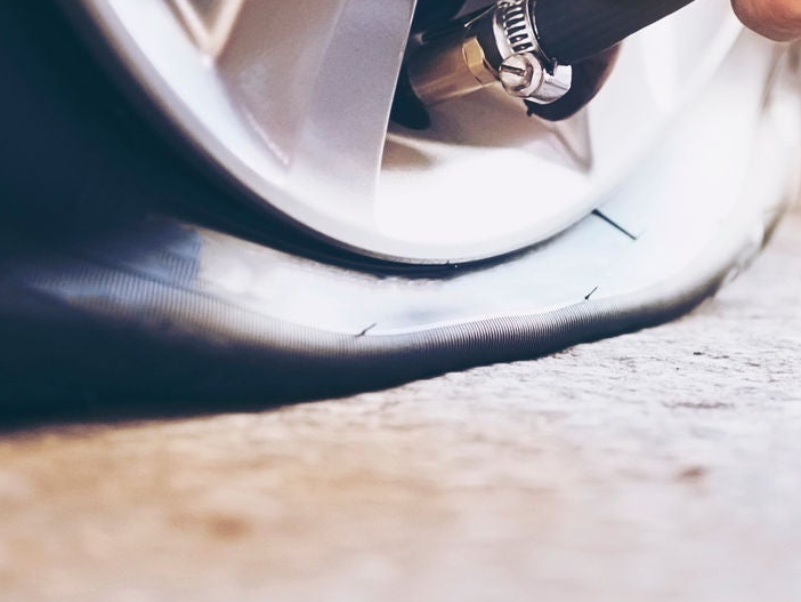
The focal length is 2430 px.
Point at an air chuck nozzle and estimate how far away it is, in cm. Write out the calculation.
Position in the image: (488, 58)
Edges: (406, 63), (568, 65)
Size in the image = sqrt((568 - 406)^2 + (65 - 63)^2) = 162 px
Real size ≈ 4.0 cm
Depth = focal length * real size / size in the image = 2430 * 4.0 / 162 = 60.0 cm
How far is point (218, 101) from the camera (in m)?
0.53
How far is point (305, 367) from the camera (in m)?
0.54
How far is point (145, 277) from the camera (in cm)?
50.9
